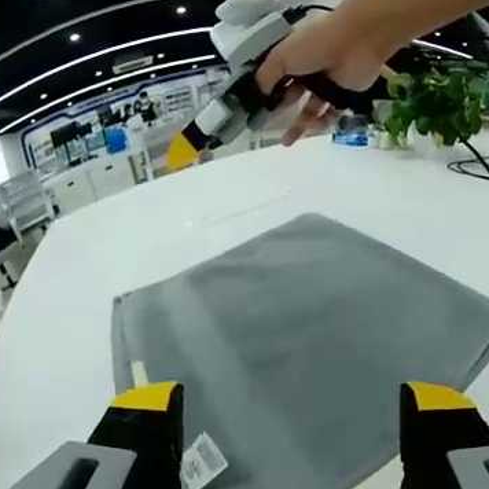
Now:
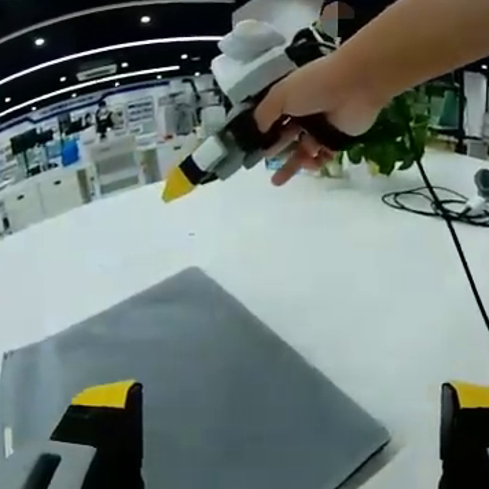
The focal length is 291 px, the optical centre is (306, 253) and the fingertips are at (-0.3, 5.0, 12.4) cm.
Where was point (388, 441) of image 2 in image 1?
out of view
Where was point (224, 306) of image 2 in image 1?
[344, 237]
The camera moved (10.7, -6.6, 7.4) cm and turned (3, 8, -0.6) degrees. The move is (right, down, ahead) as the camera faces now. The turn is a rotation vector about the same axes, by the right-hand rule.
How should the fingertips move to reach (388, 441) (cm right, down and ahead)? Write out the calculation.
In image 1: out of view, so can't triangulate
Depth by eye ≈ 19.0 cm
Right of the camera ≈ 6.5 cm
Down from the camera ≈ 15.0 cm
From the fingertips = (right, down, depth) - fingertips = (6.5, 15.0, 19.0) - (-0.3, 5.0, 12.4) = (6.8, 10.0, 6.6) cm
Between the fingers? no
